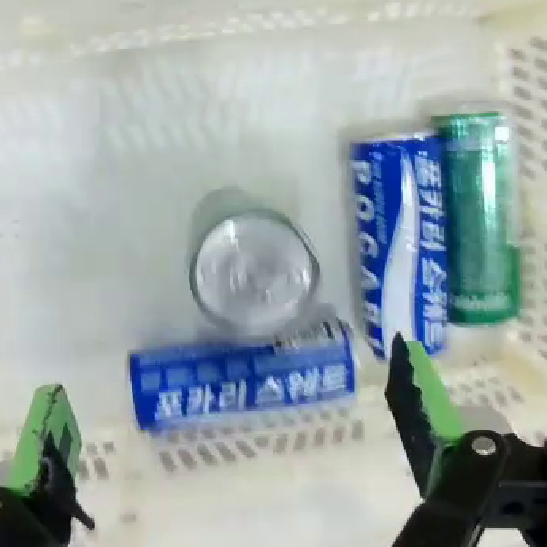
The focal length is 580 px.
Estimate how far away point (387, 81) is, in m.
0.331
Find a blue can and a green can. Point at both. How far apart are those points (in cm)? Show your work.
Blue can: pixel (184, 384), depth: about 31.7 cm
Green can: pixel (479, 159), depth: about 29.8 cm
Gap across the image: about 21.0 cm
Depth gap = 31.7 - 29.8 = 1.9 cm
Total distance = sqrt(gap across the image^2 + depth gap^2) = sqrt(21.0^2 + 1.9^2) = 21.1 cm
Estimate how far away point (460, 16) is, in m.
0.319
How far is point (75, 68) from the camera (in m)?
0.327
